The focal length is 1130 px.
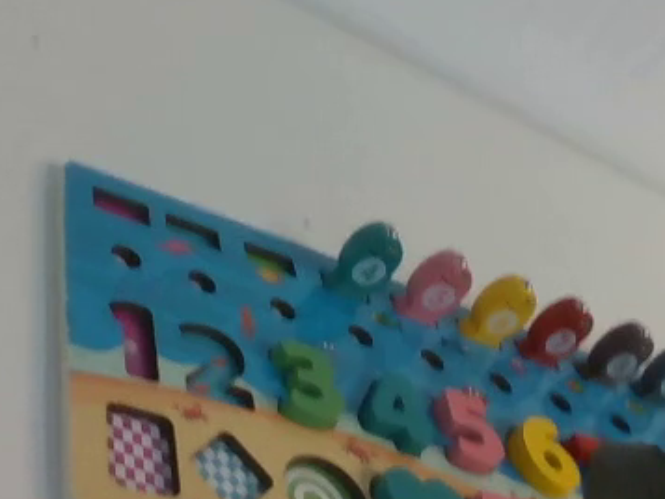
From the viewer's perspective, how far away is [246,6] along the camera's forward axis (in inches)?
28.27

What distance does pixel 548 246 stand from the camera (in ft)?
2.269

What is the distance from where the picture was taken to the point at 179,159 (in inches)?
20.35

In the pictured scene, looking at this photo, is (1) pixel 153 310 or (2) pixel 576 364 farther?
(2) pixel 576 364

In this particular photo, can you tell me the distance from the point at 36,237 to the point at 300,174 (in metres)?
0.194

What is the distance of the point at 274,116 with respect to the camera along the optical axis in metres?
0.613

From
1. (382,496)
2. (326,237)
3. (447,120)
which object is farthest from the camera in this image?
(447,120)

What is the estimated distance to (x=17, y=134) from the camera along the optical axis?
456mm

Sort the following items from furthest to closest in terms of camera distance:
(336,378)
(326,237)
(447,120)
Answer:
1. (447,120)
2. (326,237)
3. (336,378)

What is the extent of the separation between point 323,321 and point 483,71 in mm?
407

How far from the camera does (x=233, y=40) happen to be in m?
0.663

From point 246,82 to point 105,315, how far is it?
10.44 inches

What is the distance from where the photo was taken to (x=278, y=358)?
1.392ft

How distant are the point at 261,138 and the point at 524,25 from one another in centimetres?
30.1

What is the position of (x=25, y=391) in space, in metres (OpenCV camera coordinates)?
(-0.096, 0.045, 0.349)

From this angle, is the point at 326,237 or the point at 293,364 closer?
the point at 293,364

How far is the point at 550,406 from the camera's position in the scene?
0.525m

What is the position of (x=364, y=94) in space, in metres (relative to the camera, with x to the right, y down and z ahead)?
(0.020, -0.097, 0.713)

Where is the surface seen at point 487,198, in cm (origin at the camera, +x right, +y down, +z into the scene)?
(9.3, -3.1, 69.6)

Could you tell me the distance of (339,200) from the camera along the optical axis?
0.579 metres

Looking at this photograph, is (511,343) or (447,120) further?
(447,120)

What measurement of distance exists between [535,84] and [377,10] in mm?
135

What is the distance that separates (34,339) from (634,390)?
336 millimetres
